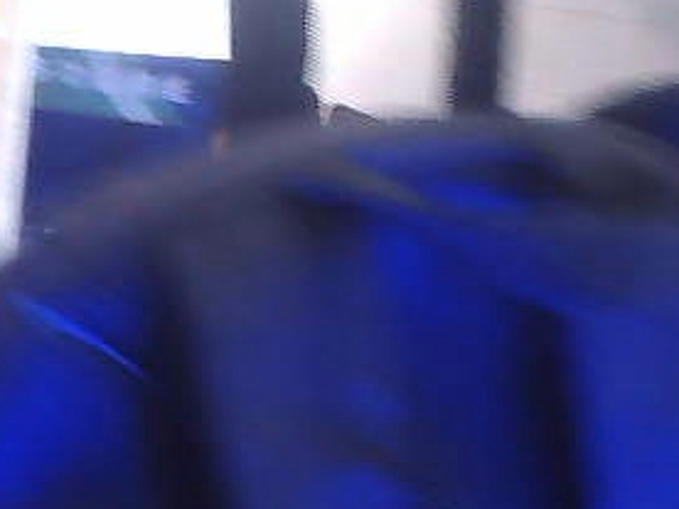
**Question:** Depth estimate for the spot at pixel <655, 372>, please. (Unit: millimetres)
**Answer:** 283 mm

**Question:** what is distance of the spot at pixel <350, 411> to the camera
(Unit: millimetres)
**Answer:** 268 mm

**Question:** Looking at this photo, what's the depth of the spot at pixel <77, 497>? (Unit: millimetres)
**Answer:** 252 mm

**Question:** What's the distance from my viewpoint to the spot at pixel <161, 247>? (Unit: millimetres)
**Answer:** 249 mm

